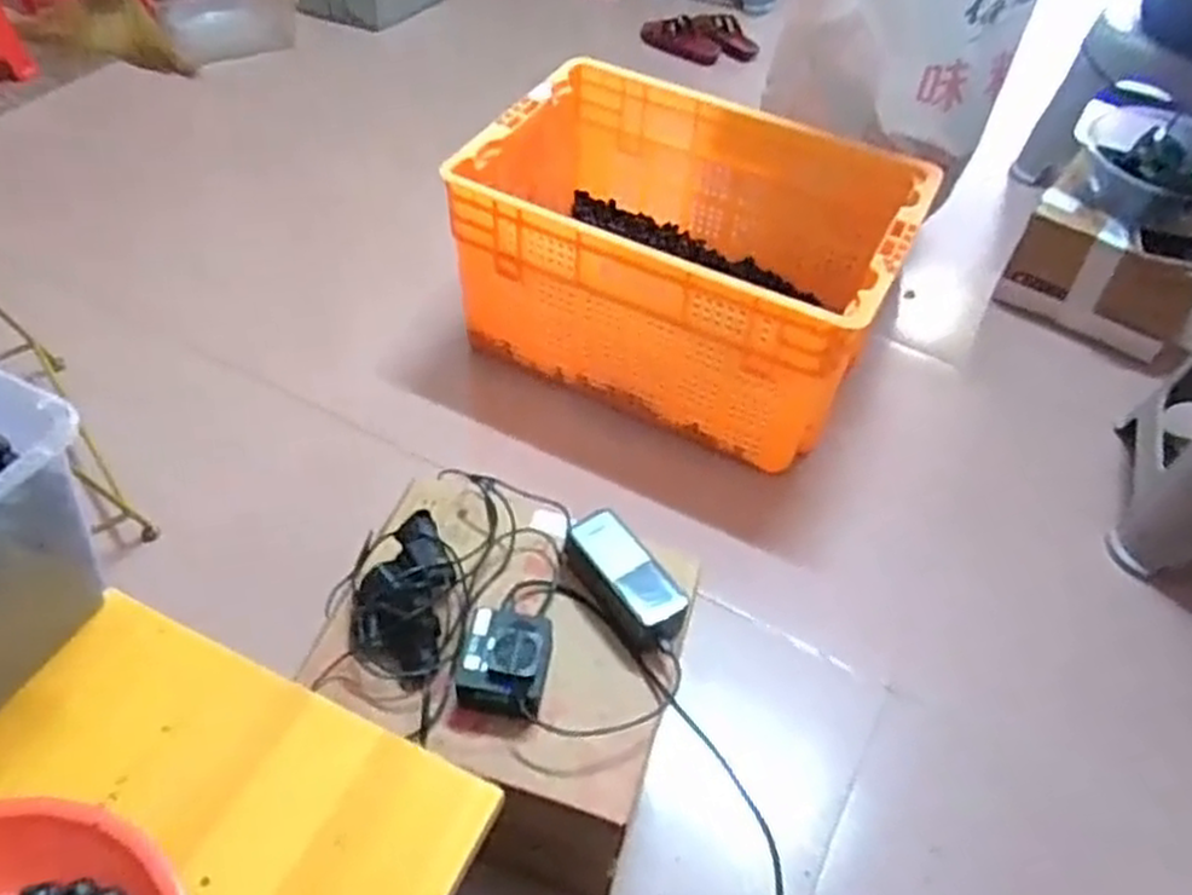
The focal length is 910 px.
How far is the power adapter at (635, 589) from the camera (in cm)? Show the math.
Edge pixels: (577, 521), (676, 639)
Real size: about 14.4 cm
Apparent size = sqrt((676 - 577)^2 + (639 - 521)^2) = 154 px
Depth = focal length * real size / apparent size = 910 * 14.4 / 154 = 85.1 cm
